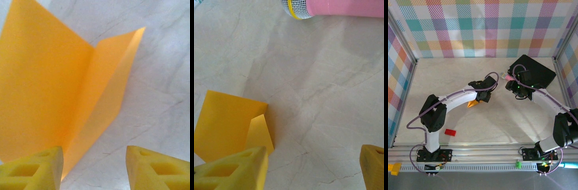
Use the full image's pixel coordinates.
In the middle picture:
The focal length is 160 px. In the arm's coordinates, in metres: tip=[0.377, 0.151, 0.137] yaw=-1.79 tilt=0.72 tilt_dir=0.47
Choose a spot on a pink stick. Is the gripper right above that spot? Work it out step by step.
Pink stick: pixel (364, 8)
Going straight down, the gripper lands at: (360, 129)
Offset right in the picture ≈ 0.017 m
Offset up in the picture ≈ 0.141 m
Picture right, in the arm's axes = (cos(yaw), sin(yaw)) = (cos(-1.79), sin(-1.79)) = (-0.217, -0.976)
Picture up, in the arm's axes = (-sin(yaw), cos(yaw)) = (0.976, -0.217)
Move = offset right × picture right + offset up × picture up = 0.017 × (-0.217, -0.976) + 0.141 × (0.976, -0.217) = (0.134, -0.047) m
Goal = tip + move = (0.377, 0.151) + (0.134, -0.047) = (0.511, 0.104) m
Length of the move = √(0.134² + (-0.047)²) = 0.142 m
Lined up (within 0.02 m)? 0.142 ≥ 0.02, so no
